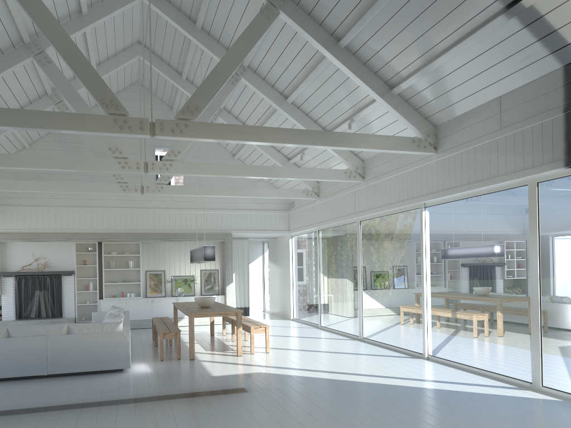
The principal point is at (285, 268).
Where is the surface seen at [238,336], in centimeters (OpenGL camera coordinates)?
(-78, -114, -814)

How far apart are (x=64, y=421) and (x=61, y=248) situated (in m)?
8.27

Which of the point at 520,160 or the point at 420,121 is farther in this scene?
the point at 420,121

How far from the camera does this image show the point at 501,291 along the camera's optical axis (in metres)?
6.08

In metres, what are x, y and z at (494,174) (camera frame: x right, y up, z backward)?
(2.58, 1.15, -6.06)

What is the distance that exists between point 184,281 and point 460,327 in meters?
8.20

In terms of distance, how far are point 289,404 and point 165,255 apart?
28.5ft

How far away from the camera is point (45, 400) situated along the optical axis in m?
5.57

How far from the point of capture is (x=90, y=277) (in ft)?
40.7

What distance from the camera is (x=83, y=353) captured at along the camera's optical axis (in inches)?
270

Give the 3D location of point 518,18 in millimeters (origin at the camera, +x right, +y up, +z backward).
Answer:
(2320, 2485, -4887)

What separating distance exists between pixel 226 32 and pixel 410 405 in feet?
21.6

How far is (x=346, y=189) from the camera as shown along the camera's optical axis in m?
10.1

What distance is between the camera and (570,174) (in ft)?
16.7

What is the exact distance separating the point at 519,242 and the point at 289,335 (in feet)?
19.2

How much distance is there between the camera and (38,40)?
768 centimetres

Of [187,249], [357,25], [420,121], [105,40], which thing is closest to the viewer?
[357,25]

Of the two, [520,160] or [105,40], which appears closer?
[520,160]

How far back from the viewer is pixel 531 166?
5502 millimetres

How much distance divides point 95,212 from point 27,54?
16.5ft

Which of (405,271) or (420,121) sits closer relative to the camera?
(420,121)

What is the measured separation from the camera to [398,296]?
8.31 meters

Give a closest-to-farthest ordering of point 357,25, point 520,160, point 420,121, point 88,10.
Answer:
point 520,160
point 357,25
point 420,121
point 88,10
